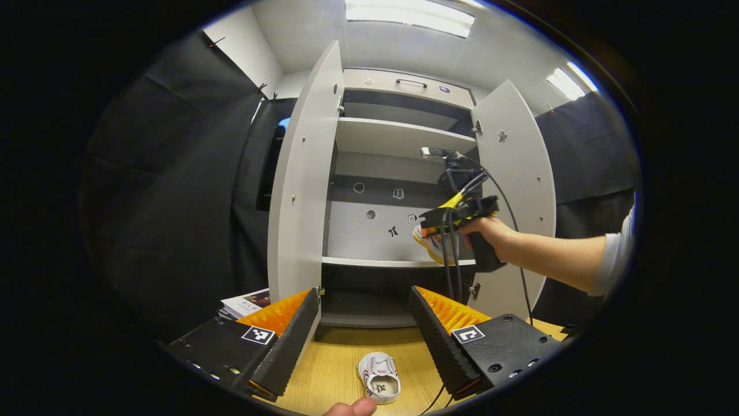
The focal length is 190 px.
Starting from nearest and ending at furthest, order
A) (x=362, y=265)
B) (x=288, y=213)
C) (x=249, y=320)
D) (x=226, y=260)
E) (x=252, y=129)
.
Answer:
(x=249, y=320)
(x=288, y=213)
(x=362, y=265)
(x=226, y=260)
(x=252, y=129)

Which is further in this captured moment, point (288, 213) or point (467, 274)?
point (467, 274)

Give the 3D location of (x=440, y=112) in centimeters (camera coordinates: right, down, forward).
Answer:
(29.8, -45.8, 62.1)

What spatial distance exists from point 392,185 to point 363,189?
4.56 inches

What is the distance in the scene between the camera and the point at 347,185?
27.96 inches

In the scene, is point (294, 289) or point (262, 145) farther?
point (262, 145)

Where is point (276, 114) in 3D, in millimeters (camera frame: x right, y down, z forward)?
(-599, -711, 944)

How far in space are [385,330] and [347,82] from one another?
1076 millimetres

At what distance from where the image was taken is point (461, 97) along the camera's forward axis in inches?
22.41

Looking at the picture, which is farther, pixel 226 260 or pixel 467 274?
pixel 226 260

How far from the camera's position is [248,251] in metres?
0.77

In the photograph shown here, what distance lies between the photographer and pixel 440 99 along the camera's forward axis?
556 millimetres

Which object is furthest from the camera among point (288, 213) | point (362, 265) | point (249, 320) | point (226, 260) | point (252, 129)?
point (252, 129)

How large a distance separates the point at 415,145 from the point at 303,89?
0.49 m

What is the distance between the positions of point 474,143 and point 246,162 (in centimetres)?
107.9

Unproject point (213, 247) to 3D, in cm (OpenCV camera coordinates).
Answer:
(-71.5, 19.3, 61.0)

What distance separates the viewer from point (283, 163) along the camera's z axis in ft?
0.71

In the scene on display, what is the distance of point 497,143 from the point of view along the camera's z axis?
1.380 ft

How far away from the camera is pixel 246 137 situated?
32.81 inches

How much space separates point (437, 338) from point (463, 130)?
31.00 inches

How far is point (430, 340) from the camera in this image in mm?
83

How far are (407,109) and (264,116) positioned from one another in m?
0.89

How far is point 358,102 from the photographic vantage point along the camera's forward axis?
0.61 metres
